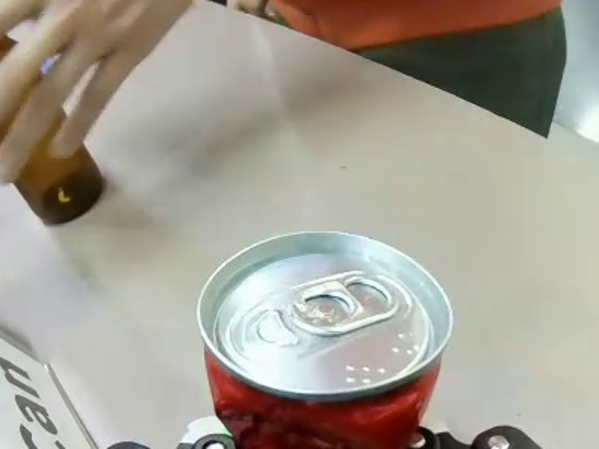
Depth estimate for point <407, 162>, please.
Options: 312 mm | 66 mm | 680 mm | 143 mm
312 mm
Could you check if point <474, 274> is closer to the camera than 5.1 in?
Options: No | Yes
No
